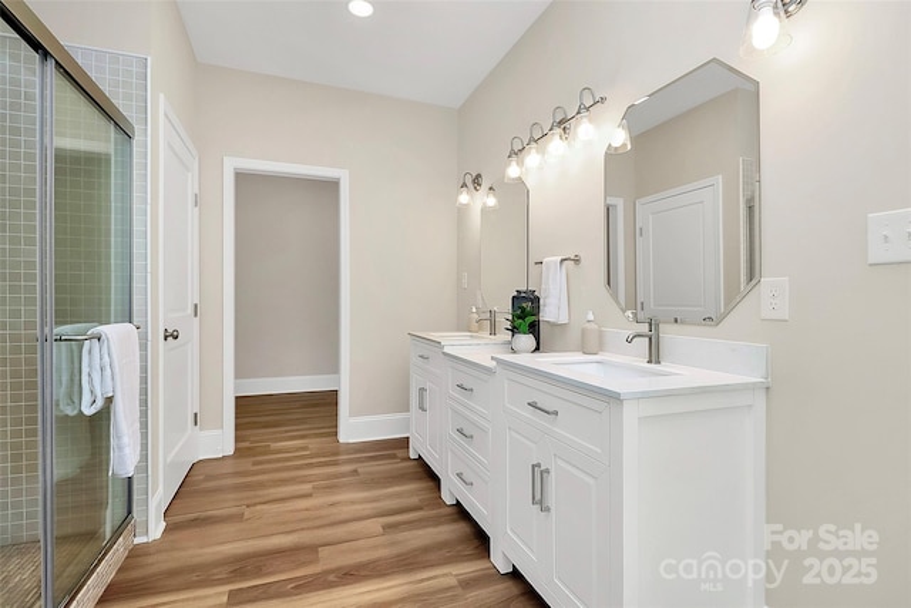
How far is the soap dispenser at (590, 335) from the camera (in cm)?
197.4
